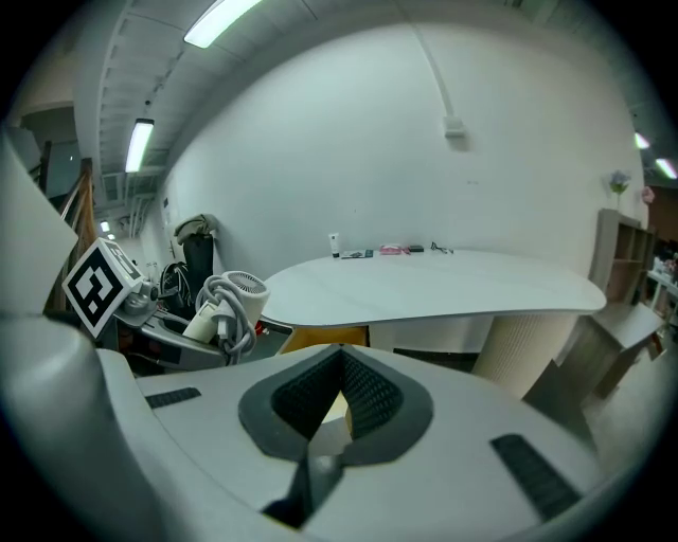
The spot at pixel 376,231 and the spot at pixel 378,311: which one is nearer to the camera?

the spot at pixel 378,311

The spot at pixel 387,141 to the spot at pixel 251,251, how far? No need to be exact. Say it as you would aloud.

one hundred eighteen centimetres

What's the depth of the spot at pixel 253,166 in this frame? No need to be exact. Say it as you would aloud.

ninety-three centimetres

